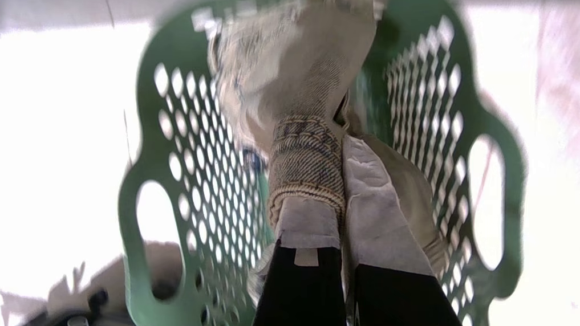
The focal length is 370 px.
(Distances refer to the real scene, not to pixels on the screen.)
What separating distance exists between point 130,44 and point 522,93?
0.624 meters

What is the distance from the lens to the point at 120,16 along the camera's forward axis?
604 millimetres

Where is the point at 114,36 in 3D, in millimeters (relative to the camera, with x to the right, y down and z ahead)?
(-288, -208, 610)

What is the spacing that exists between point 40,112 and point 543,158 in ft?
2.744

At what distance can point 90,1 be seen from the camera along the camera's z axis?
605 mm

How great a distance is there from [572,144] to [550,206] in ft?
0.336

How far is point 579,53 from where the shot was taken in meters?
0.517

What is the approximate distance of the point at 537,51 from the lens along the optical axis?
524mm

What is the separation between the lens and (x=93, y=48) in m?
0.618

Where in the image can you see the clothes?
[304,153]

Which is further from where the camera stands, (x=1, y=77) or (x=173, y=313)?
(x=1, y=77)

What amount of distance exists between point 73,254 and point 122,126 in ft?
0.859

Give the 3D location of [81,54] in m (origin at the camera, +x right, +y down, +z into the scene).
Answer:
(-0.347, -0.181, 0.621)

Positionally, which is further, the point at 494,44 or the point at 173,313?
the point at 494,44

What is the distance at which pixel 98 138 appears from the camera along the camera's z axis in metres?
0.642

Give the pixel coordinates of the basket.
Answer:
(192, 198)

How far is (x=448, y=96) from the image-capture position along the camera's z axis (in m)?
0.313

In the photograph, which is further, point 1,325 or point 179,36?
point 1,325

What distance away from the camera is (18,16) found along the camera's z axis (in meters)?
0.619
